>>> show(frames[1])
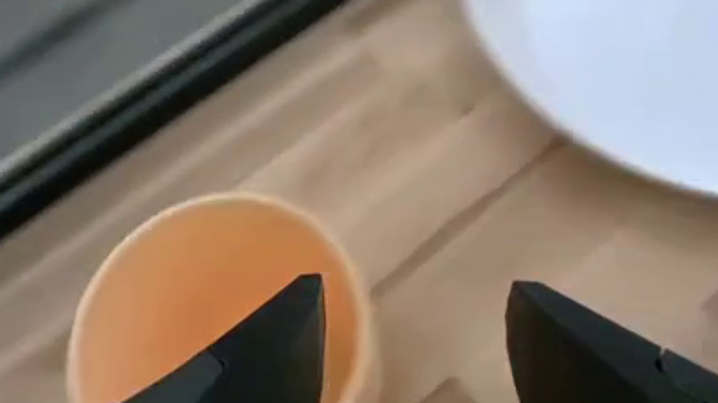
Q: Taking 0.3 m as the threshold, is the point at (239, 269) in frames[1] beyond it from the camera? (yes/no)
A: No
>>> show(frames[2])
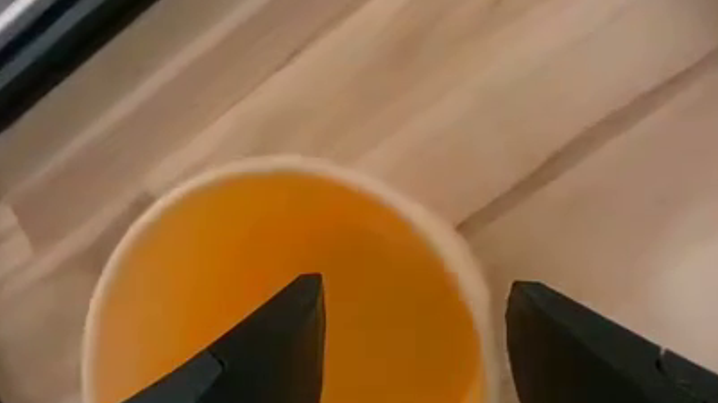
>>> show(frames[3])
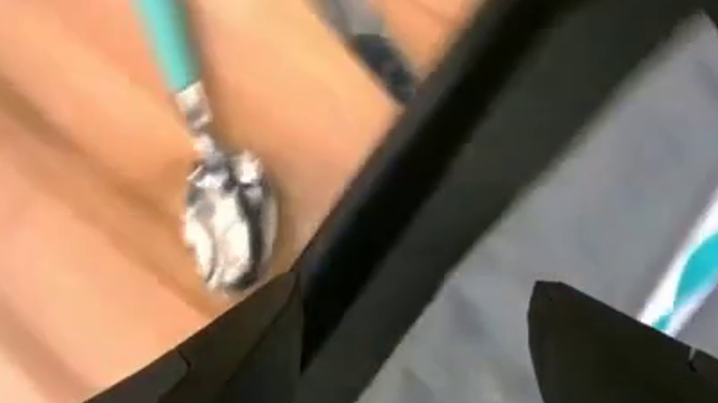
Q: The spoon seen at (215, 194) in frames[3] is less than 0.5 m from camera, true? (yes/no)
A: Yes
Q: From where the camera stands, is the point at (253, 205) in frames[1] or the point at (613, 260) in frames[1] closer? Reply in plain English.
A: The point at (253, 205) in frames[1] is closer to the camera.
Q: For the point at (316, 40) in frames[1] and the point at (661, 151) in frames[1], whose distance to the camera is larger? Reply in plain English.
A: The point at (316, 40) in frames[1] is more distant.
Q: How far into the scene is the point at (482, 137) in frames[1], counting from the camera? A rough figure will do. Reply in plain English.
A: It's 0.29 m away.
